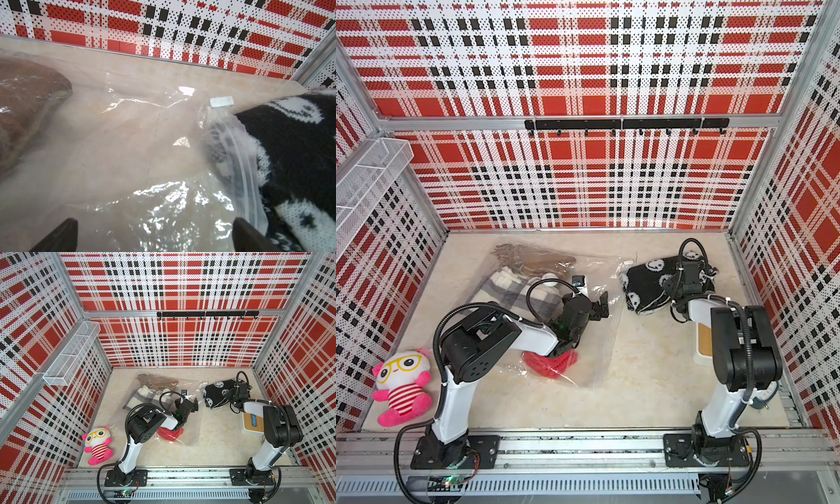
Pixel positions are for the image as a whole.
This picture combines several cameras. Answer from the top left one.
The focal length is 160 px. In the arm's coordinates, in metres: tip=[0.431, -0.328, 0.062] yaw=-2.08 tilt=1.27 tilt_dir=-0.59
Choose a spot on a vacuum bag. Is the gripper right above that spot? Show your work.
Vacuum bag: at (132, 147)
Where the gripper would land: (137, 249)
Offset right in the image: about -0.012 m
Offset up in the image: about 0.096 m
Image right, in the arm's axes = (cos(yaw), sin(yaw)) = (cos(-2.08), sin(-2.08)) = (-0.487, -0.873)
Image up, in the arm's axes = (-sin(yaw), cos(yaw)) = (0.873, -0.487)
Move = offset right * image right + offset up * image up = -0.012 * (-0.487, -0.873) + 0.096 * (0.873, -0.487) = (0.090, -0.036) m
Target = tip + move = (0.431, -0.328) + (0.090, -0.036) = (0.521, -0.364) m
Distance to move = sqrt(0.090^2 + (-0.036)^2) = 0.097 m
Lined up (within 0.02 m)? 0.097 >= 0.02, so no
